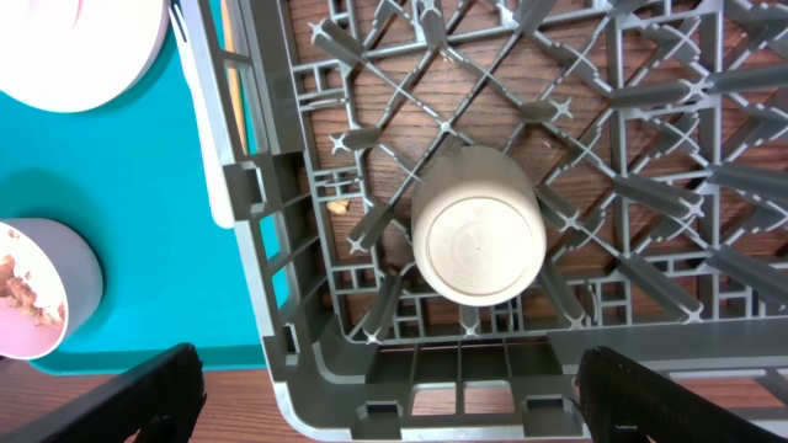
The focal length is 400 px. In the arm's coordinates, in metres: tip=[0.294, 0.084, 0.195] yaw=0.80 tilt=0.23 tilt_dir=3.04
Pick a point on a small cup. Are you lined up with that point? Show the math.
Small cup: pixel (479, 241)
Where the gripper would land: (418, 252)
Offset right in the picture ≈ 0.026 m
Offset up in the picture ≈ 0.007 m
Picture right, in the arm's axes = (cos(yaw), sin(yaw)) = (cos(0.80), sin(0.80)) = (0.697, 0.717)
Picture up, in the arm's axes = (-sin(yaw), cos(yaw)) = (-0.717, 0.697)
Move = offset right × picture right + offset up × picture up = 0.026 × (0.697, 0.717) + 0.007 × (-0.717, 0.697) = (0.013, 0.024) m
Target = tip + move = (0.294, 0.084) + (0.013, 0.024) = (0.307, 0.108) m
Length of the move = √(0.013² + 0.024²) = 0.027 m
Lined up (within 0.02 m)? 0.027 ≥ 0.02, so no
